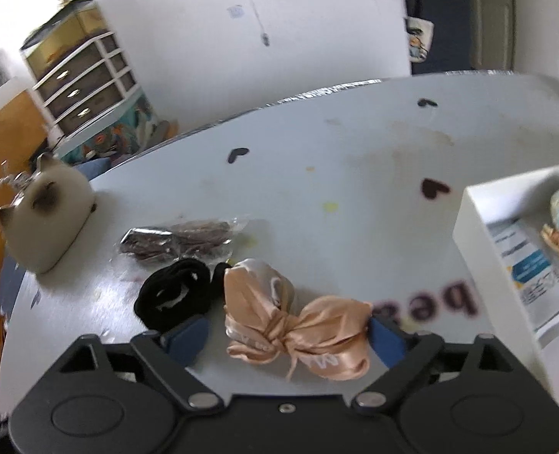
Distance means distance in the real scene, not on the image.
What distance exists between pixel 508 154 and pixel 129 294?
42.0cm

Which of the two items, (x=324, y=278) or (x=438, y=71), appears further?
(x=438, y=71)

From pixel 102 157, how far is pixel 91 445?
3.583ft

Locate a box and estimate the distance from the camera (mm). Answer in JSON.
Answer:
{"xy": [514, 265], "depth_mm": 146}

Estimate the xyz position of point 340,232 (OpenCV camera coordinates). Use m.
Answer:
(0.049, 0.004, 0.224)

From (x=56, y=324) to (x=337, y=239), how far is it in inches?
13.03

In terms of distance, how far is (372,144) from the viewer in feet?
0.943

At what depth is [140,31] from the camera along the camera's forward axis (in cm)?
84.5

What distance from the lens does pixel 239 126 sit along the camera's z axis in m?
0.393

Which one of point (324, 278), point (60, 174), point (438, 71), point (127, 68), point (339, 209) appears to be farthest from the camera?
point (438, 71)

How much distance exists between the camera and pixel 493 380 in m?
0.048

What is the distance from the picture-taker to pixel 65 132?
0.861m

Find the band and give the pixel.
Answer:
(176,294)

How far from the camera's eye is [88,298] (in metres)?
0.258

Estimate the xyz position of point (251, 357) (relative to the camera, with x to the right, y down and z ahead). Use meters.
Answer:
(-0.014, 0.065, 0.132)

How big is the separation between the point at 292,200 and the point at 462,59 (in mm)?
1495

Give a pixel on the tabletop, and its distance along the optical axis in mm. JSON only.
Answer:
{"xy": [322, 196], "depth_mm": 256}

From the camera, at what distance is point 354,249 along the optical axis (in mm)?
210

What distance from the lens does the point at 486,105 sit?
293mm

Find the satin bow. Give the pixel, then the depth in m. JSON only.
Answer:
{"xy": [295, 327], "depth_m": 0.128}

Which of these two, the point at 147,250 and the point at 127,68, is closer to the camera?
the point at 147,250
